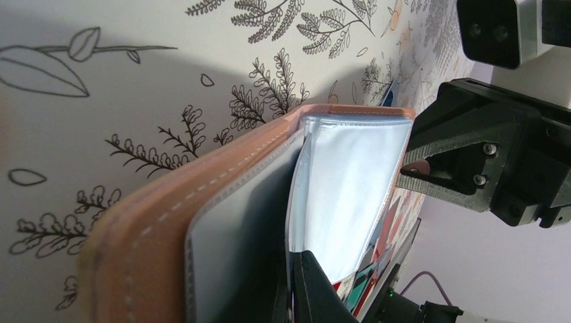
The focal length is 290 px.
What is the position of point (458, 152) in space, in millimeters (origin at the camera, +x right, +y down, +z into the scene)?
(110, -5, 185)

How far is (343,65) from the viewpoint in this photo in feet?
0.391

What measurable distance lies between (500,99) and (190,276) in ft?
0.627

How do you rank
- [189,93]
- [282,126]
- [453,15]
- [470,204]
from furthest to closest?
[453,15], [470,204], [282,126], [189,93]

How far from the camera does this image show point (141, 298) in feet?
0.204

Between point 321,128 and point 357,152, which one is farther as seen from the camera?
point 357,152

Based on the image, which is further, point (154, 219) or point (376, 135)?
point (376, 135)

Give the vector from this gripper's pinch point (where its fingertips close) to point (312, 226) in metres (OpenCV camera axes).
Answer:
(0.010, -0.005, 0.037)

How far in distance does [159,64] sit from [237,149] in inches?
1.09

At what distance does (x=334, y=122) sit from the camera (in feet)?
0.357

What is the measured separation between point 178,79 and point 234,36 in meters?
0.018

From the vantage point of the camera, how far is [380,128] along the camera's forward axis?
0.126 meters

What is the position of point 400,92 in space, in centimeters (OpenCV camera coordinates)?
(8.1, -4.8, 20.6)

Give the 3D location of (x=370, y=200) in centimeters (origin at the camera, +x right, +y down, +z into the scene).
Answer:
(4.4, 2.1, 15.2)

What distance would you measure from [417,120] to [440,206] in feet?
2.182

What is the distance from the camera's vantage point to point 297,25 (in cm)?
8.7

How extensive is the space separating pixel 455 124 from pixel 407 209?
12.90 inches

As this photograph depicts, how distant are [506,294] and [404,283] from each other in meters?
0.243

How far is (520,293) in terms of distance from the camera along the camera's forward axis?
27.15 inches

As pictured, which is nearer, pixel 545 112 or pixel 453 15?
pixel 545 112

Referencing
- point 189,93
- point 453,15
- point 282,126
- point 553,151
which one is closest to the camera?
point 189,93

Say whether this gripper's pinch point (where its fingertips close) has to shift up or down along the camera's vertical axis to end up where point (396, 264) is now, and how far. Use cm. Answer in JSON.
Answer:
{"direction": "down", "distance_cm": 18.6}

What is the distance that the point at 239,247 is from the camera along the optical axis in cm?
8.5

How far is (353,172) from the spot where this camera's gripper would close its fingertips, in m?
0.057

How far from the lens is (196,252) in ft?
0.230

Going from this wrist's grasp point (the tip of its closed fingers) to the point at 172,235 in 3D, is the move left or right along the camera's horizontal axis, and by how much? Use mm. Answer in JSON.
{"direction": "left", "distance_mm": 27}

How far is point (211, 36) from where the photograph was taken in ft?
0.210
